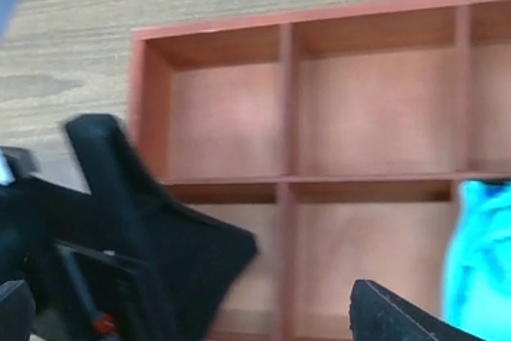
Operator: how far r the fingers from the wooden tray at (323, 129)
1) 9.5 cm 2) 20.2 cm
Robot: 2
